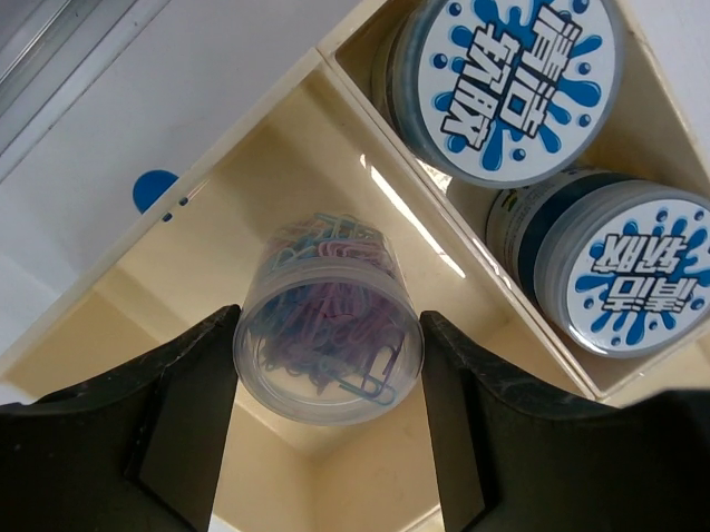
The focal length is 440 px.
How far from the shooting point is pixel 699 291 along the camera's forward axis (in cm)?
15.7

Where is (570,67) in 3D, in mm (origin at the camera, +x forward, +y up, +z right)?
(125, 57, 61)

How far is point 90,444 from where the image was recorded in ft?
0.203

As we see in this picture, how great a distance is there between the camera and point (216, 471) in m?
0.119

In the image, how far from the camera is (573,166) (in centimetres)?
18.6

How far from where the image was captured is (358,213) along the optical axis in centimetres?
20.7

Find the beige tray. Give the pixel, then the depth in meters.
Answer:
(279, 133), 0.190 meters

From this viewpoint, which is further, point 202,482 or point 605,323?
point 605,323

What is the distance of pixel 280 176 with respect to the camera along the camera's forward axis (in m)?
0.197

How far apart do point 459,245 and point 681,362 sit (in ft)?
0.678

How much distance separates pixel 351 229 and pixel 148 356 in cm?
8.4

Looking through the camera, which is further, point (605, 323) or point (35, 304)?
point (35, 304)

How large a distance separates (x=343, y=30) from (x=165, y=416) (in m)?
0.102

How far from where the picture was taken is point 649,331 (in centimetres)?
16.2

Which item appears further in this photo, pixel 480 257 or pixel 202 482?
pixel 480 257

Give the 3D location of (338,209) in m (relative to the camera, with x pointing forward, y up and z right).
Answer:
(0.206, 0.026, -0.008)

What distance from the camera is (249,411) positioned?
9.42 inches
